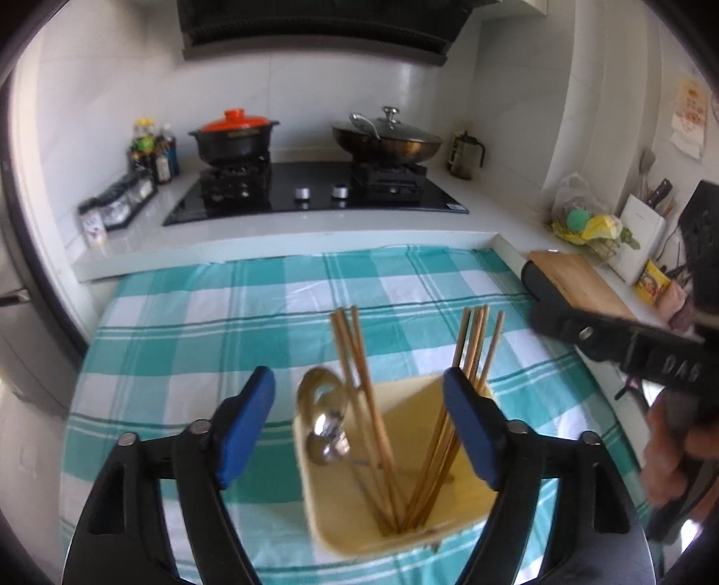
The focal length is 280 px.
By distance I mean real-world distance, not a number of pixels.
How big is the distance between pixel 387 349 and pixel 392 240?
0.846ft

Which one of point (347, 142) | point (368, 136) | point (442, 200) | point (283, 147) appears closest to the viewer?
point (368, 136)

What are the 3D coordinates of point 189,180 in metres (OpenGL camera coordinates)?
(-0.544, 0.380, -0.724)

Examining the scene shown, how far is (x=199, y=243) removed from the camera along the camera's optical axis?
18.02 inches

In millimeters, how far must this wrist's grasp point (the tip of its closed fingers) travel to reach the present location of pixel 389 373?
240

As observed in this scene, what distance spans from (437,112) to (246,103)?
716 mm

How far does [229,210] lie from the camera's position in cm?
55.0

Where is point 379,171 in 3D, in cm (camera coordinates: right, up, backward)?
(5.9, 33.9, -69.3)

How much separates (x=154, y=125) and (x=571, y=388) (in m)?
1.344

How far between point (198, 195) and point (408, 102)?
2.636ft

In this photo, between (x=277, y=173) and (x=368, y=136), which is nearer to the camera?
(x=368, y=136)

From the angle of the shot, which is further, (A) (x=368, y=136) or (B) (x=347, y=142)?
(B) (x=347, y=142)

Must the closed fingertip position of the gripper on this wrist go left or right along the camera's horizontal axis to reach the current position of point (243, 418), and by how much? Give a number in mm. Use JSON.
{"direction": "left", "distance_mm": 40}

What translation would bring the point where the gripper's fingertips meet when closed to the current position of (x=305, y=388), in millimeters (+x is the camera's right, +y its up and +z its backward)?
(-34, -25, -47)

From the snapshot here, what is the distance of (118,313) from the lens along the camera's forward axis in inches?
14.52

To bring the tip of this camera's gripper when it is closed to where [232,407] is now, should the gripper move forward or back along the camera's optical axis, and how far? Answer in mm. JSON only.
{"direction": "back", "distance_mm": 42}

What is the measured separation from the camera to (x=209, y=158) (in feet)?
1.871

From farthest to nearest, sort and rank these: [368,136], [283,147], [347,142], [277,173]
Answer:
[283,147] > [277,173] > [347,142] > [368,136]

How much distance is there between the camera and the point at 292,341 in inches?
14.96

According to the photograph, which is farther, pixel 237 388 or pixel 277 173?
pixel 277 173

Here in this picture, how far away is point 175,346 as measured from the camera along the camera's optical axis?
0.345 m

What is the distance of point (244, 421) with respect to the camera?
0.281ft

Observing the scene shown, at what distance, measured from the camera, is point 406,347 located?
0.393 meters

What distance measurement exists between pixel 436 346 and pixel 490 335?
0.108 metres

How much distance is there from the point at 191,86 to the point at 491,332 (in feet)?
3.724

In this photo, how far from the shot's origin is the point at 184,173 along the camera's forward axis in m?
0.785

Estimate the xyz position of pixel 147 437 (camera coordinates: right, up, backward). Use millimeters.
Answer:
(-259, -172, -238)
